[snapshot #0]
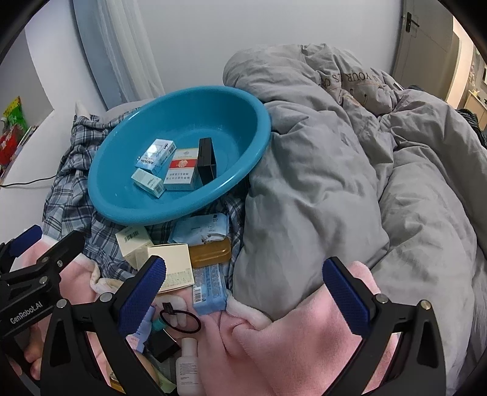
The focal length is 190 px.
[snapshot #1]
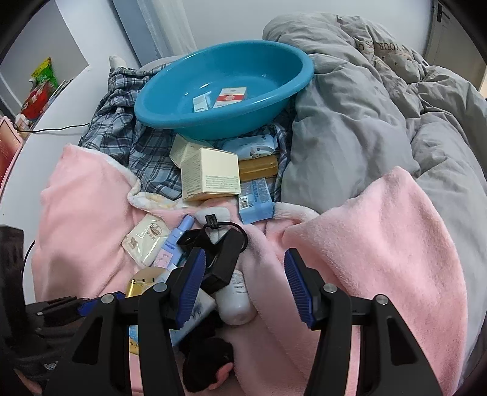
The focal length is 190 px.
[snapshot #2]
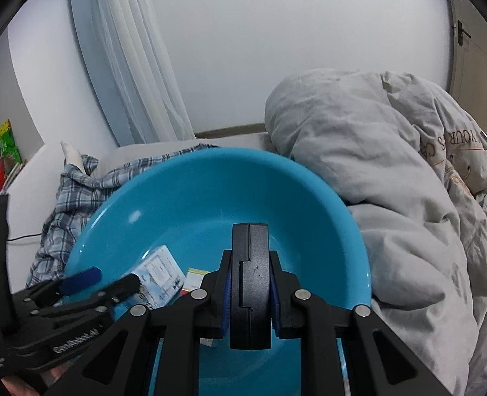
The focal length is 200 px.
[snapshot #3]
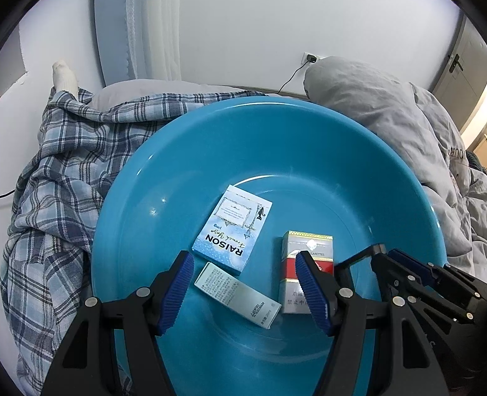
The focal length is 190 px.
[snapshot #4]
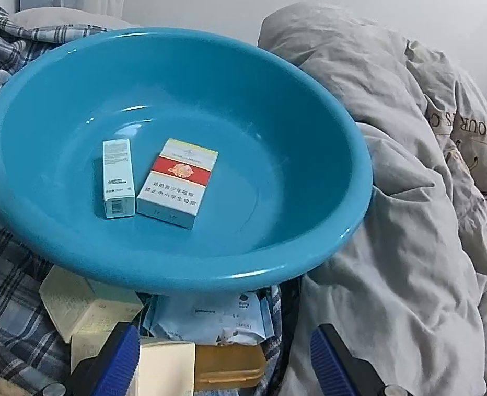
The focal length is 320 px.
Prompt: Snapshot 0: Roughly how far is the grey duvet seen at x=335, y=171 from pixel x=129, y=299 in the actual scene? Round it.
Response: Around 22 centimetres.

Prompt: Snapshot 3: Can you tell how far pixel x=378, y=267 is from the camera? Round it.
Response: The depth is 13 centimetres.

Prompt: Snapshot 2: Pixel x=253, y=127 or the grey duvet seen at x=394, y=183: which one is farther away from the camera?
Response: Pixel x=253, y=127 is more distant.

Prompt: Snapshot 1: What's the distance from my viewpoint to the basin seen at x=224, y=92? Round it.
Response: Close to 34 centimetres.

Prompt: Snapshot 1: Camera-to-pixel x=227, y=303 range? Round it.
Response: I'd estimate 16 centimetres.

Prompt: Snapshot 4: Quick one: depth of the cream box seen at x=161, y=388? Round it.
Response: Estimated at 15 centimetres.

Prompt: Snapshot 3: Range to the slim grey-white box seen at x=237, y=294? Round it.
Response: 16 centimetres or so.

